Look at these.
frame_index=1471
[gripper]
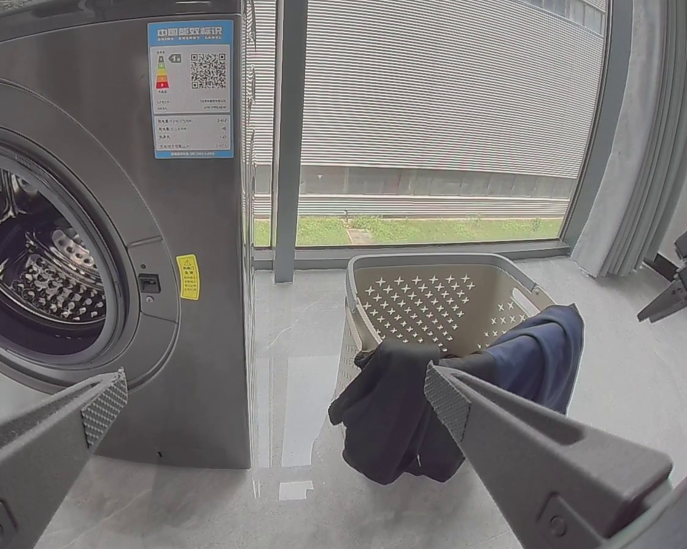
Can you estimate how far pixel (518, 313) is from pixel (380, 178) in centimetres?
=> about 69.8 centimeters
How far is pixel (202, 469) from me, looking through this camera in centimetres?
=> about 55.5 centimeters
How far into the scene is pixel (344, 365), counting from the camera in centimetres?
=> about 66.6 centimeters
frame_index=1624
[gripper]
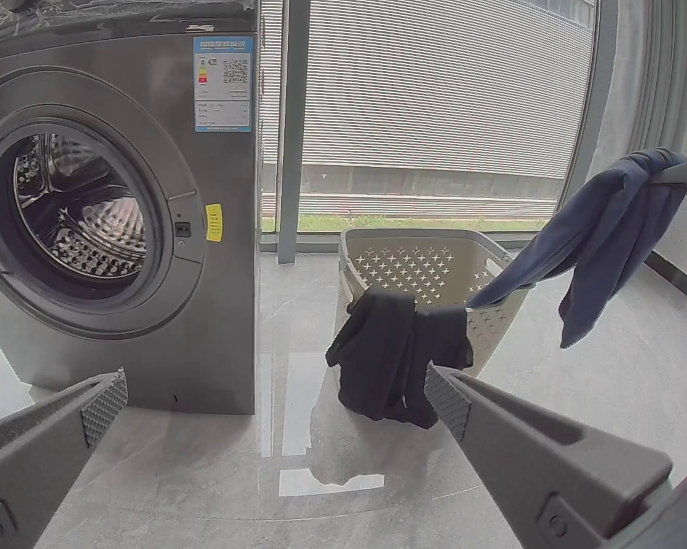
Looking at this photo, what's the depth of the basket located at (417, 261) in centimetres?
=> about 80.8 centimeters
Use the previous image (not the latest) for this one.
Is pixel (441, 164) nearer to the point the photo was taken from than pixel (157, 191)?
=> no
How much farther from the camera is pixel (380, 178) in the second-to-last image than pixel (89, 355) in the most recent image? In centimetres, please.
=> 66.2 centimeters
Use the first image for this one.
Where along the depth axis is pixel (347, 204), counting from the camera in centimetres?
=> about 117.8 centimeters
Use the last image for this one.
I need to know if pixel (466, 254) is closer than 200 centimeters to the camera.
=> yes
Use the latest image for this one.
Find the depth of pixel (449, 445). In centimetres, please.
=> about 69.5 centimeters
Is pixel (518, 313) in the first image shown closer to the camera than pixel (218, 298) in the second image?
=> no
